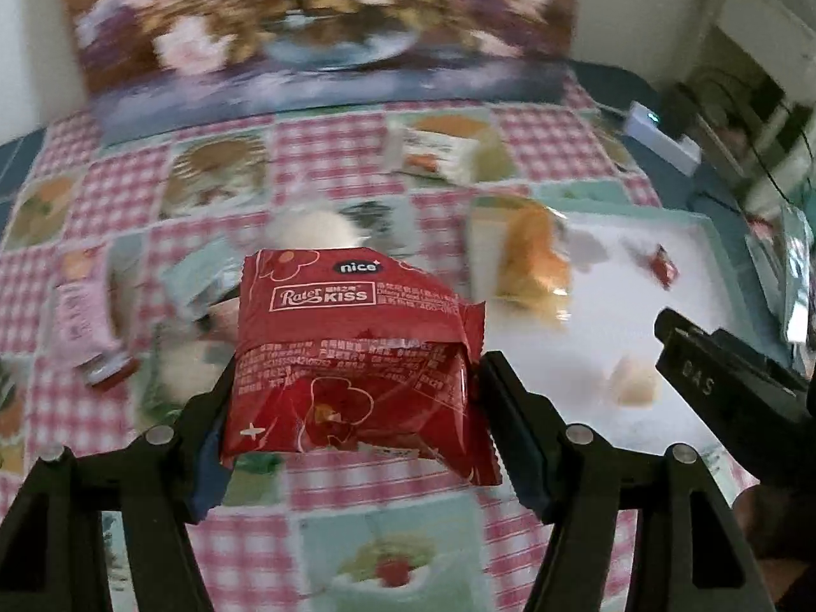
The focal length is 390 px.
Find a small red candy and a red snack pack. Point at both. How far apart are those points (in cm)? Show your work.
Small red candy: at (662, 265), depth ≈ 28.8 cm
Red snack pack: at (358, 349), depth ≈ 8.5 cm
Gap across the image ≈ 27.9 cm
Depth gap = 28.8 - 8.5 = 20.3 cm
Distance = √(gap across the image² + depth gap²) = √(27.9² + 20.3²) = 34.5 cm
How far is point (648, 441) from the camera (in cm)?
22.0
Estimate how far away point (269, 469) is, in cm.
22.8
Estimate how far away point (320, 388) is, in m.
0.085
